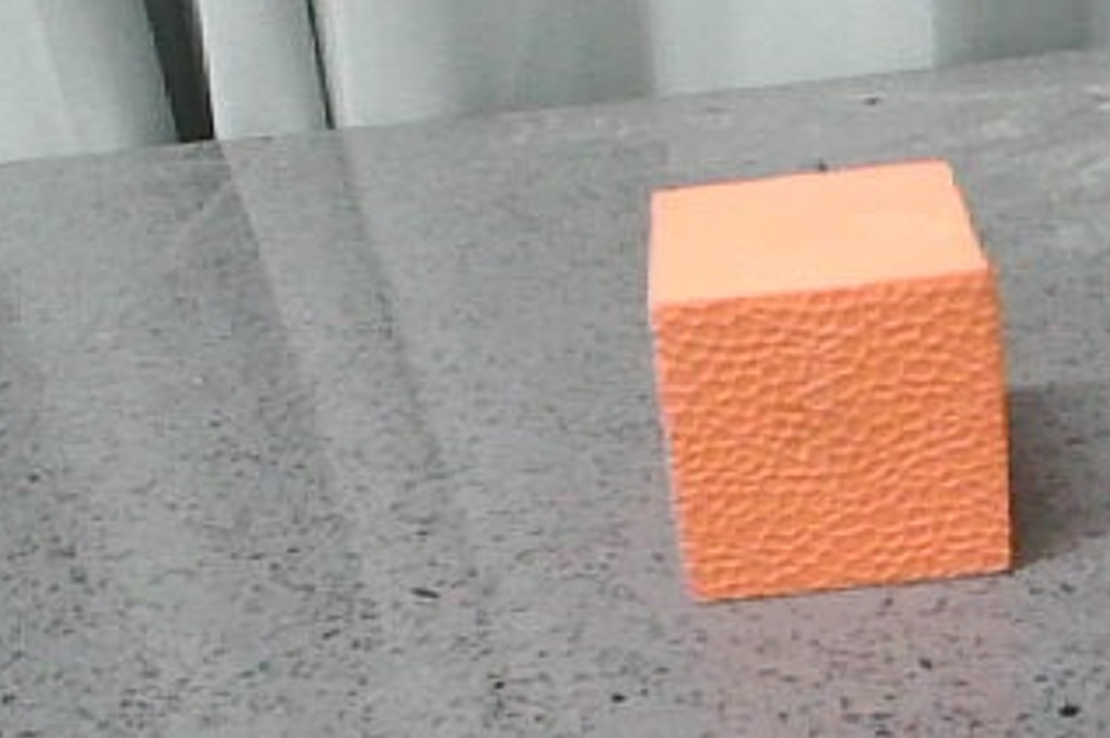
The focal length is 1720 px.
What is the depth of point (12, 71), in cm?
64.7
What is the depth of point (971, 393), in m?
0.295
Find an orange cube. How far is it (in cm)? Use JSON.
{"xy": [821, 302], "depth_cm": 28.7}
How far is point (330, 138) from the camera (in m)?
0.642
